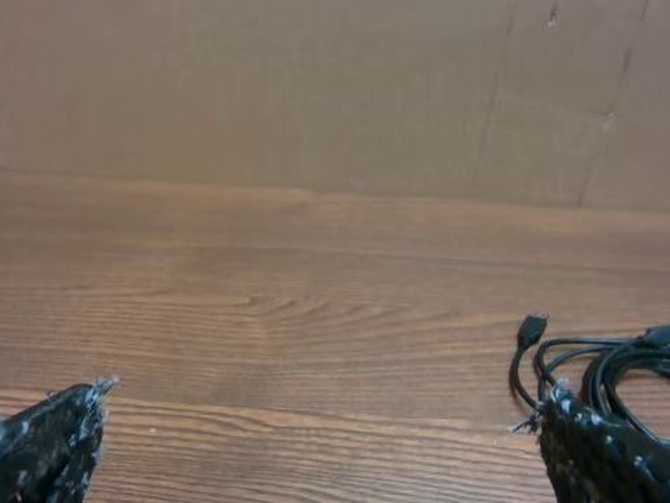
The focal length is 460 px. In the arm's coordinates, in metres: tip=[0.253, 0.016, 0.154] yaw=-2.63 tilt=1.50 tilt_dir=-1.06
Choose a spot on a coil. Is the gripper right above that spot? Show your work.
Coil: pixel (662, 377)
Going straight down, the gripper lands: below the image
Offset right in the image ≈ 0.261 m
Offset up in the image ≈ 0.181 m
Image right, in the arm's axes = (cos(yaw), sin(yaw)) = (cos(-2.63), sin(-2.63)) = (-0.872, -0.490)
Image up, in the arm's axes = (-sin(yaw), cos(yaw)) = (0.490, -0.872)
Move = offset right × image right + offset up × image up = 0.261 × (-0.872, -0.490) + 0.181 × (0.490, -0.872) = (-0.139, -0.286) m
New position = tip + move = (0.253, 0.016) + (-0.139, -0.286) = (0.114, -0.270) m
Length of the move = √((-0.139)² + (-0.286)²) = 0.318 m
Lined up (within 0.02 m)? 0.318 ≥ 0.02, so no
